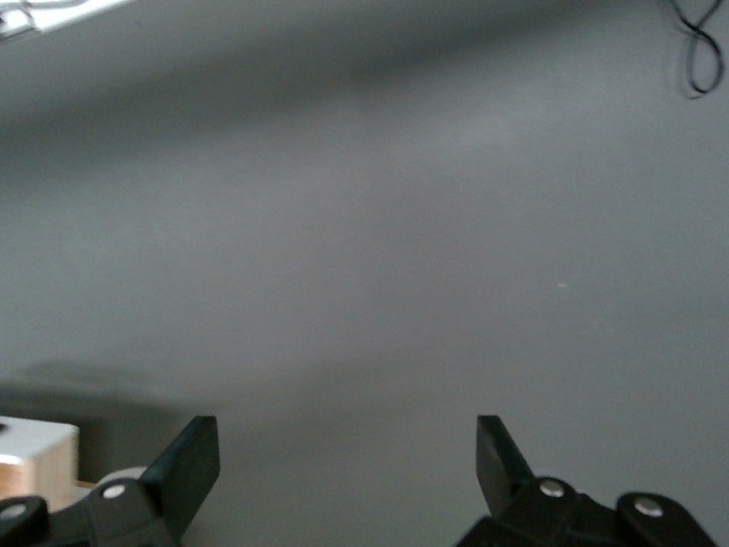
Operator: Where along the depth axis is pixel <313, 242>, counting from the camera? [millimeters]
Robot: 589 mm or so.
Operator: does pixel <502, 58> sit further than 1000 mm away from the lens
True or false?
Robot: False
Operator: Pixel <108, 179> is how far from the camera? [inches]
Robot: Roughly 23.7 in.
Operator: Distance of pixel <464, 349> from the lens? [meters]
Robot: 0.592 m, roughly.
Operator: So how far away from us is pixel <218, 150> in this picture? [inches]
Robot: About 22.9 in from the camera.
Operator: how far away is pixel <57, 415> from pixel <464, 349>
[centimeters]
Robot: Somewhere around 61.5 cm.
